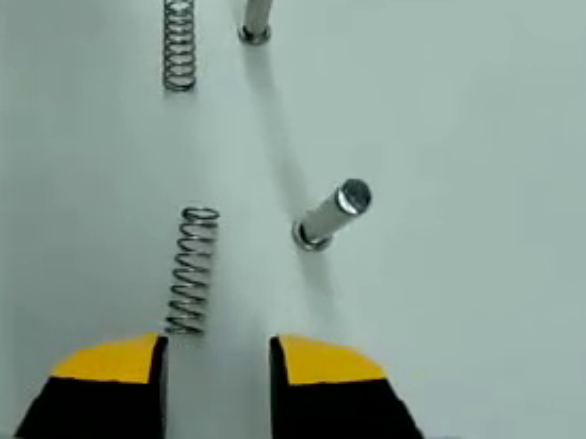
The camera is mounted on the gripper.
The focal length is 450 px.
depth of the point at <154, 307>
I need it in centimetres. roughly 17.3 cm
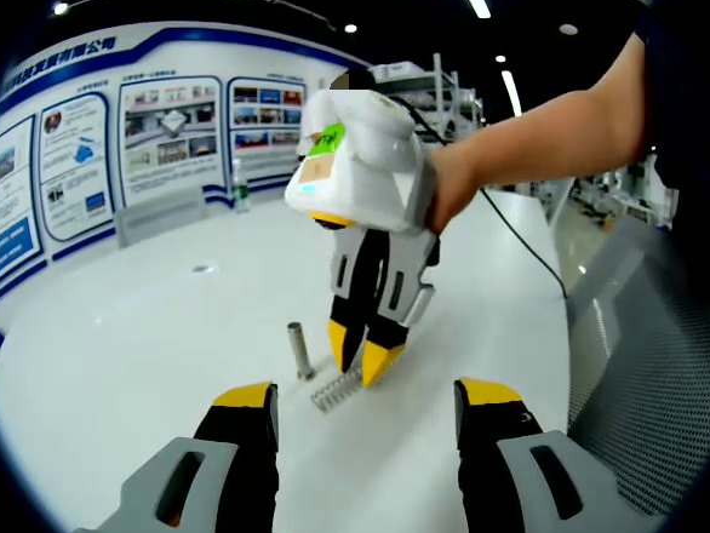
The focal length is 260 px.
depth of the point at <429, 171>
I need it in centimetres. roughly 14.3 cm
